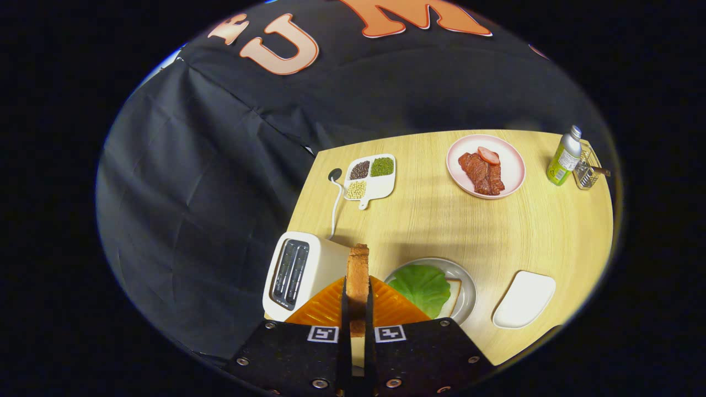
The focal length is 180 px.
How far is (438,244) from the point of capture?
0.350 meters

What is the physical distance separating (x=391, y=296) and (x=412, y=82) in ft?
1.949

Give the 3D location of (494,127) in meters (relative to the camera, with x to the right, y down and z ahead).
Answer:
(0.457, -0.301, 0.421)

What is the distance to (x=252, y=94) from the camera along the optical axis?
22.85 inches

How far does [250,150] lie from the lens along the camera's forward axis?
2.441 feet

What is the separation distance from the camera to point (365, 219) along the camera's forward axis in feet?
1.532

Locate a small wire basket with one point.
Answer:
[586,173]

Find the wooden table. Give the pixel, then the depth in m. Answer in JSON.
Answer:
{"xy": [441, 226], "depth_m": 0.365}

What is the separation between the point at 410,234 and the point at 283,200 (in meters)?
0.769

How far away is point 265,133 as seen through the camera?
75.3 cm

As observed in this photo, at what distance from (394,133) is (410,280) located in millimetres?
659

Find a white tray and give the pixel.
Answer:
(524, 300)

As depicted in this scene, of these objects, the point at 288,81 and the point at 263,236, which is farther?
the point at 263,236

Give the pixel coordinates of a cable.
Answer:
[335, 207]

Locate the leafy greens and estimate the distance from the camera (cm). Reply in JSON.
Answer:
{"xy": [422, 286], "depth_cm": 29.3}

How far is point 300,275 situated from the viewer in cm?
26.8

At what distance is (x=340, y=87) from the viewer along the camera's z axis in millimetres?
526

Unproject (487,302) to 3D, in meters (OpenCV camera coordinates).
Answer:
(0.253, 0.218, 0.232)

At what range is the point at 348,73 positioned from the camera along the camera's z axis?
1.425ft

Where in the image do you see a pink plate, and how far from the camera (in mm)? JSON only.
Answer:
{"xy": [461, 154], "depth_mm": 406}

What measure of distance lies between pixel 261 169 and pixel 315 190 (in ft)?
1.400

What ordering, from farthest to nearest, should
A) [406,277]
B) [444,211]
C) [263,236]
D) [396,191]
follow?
[263,236]
[396,191]
[444,211]
[406,277]

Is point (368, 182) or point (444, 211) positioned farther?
point (368, 182)
